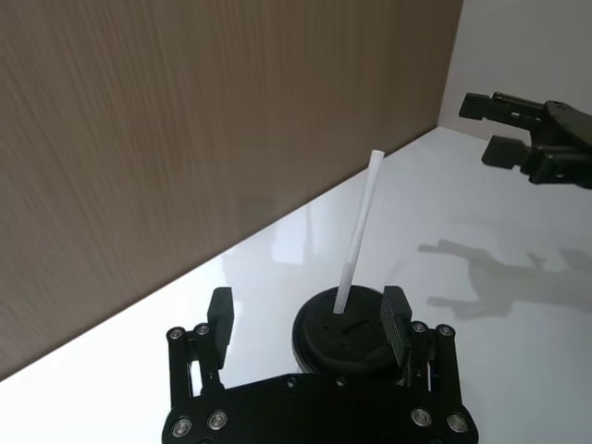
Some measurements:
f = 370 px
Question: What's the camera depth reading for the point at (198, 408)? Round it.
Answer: 12 cm.

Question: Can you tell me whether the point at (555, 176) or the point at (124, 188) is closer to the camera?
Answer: The point at (555, 176) is in front.

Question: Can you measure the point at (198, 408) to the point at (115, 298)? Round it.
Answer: Close to 32 cm.

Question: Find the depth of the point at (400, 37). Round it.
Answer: Looks like 54 cm.

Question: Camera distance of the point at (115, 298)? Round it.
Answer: Approximately 40 cm.

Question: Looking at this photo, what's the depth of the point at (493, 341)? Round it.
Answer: 36 cm or so.

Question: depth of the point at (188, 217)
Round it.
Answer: Close to 42 cm.

